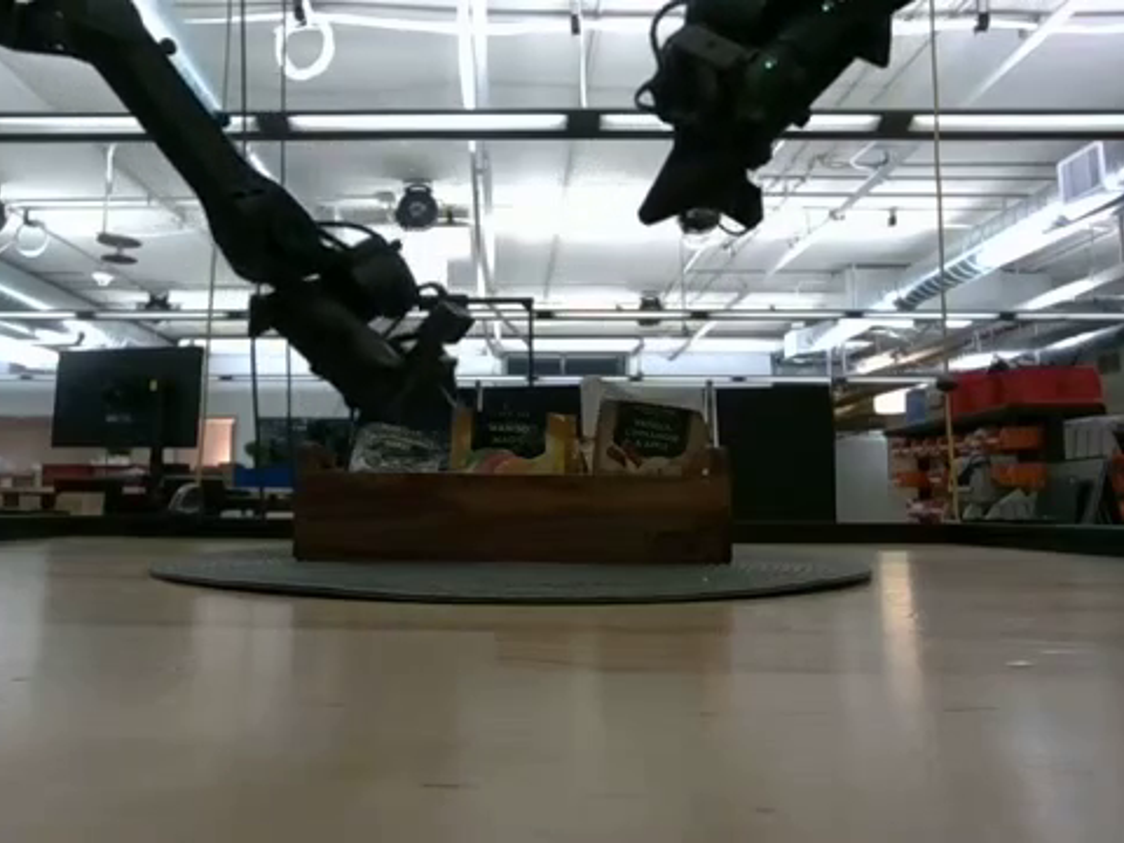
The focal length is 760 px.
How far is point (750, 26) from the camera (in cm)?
58.1
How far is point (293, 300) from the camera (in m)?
0.63
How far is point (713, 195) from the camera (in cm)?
57.4
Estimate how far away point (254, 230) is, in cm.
58.7
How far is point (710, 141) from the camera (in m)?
0.55
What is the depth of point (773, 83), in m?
0.55
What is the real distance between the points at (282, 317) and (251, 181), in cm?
10.8
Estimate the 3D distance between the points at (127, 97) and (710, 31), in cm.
41.5
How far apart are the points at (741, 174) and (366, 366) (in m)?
0.33
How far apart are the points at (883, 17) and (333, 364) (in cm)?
47.7
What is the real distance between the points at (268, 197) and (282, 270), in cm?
5.6
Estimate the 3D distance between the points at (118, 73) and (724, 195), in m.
0.45
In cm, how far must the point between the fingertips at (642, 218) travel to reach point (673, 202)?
2.5
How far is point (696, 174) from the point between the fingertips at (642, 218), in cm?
4.9
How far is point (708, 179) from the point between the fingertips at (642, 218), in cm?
5.4
